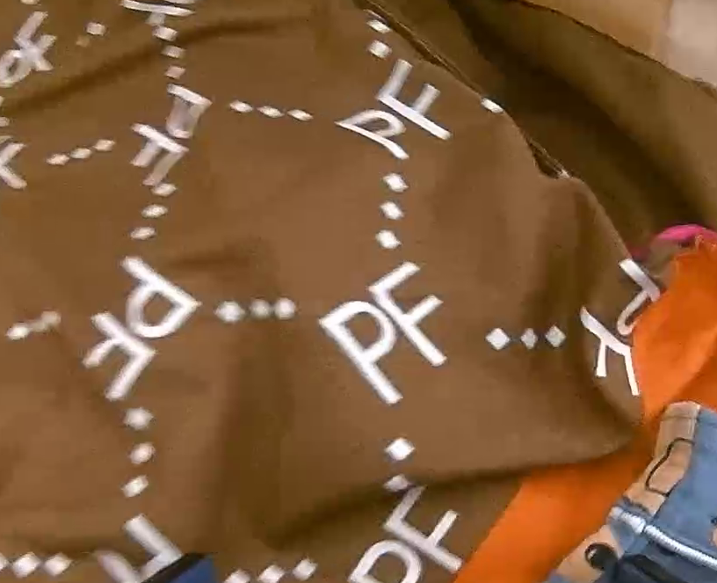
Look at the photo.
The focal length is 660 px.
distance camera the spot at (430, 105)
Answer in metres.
Around 0.190 m.
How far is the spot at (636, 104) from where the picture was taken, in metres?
Around 0.212 m.
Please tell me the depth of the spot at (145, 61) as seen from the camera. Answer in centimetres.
Around 21.3 cm.
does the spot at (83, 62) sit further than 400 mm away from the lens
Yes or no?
No.
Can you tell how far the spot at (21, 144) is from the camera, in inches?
Around 8.4 in.
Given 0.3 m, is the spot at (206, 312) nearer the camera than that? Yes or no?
Yes.
